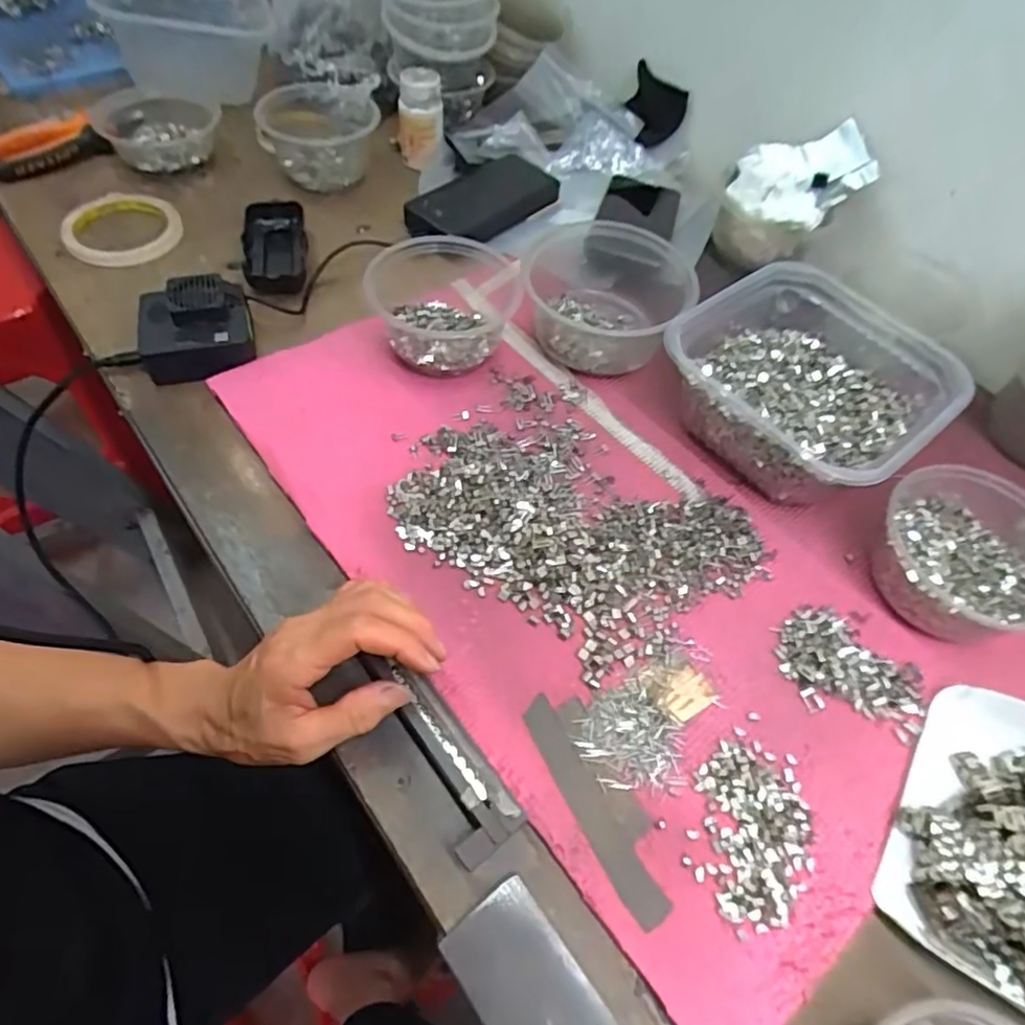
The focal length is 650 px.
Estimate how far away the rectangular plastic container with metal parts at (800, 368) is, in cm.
48.1
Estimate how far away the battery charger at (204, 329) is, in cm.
50.7
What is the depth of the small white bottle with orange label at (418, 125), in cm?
67.5
